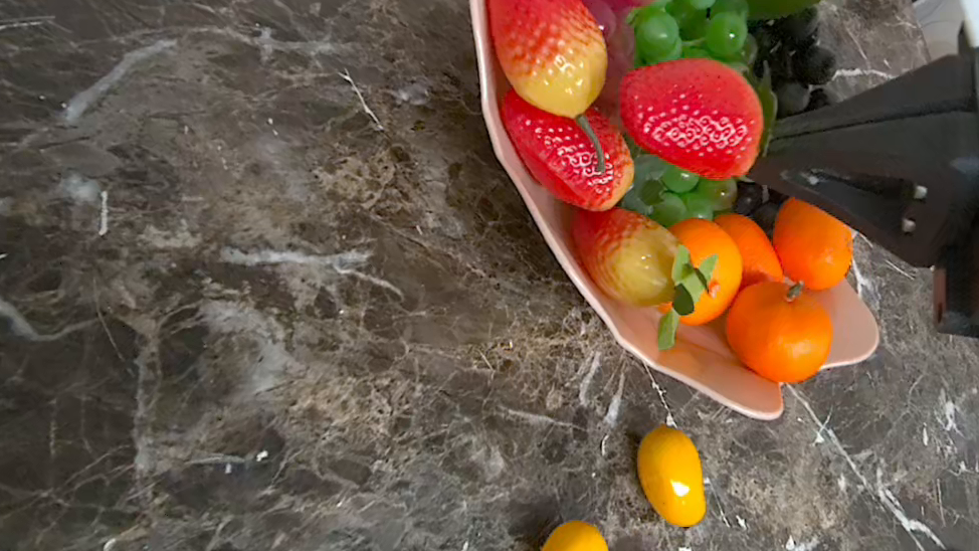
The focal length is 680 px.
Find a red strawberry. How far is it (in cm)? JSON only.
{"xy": [691, 111], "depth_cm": 22.6}
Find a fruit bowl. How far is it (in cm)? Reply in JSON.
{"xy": [698, 362], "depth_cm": 26.0}
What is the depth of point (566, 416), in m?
0.28
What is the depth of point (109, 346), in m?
0.19
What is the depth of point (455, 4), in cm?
30.9
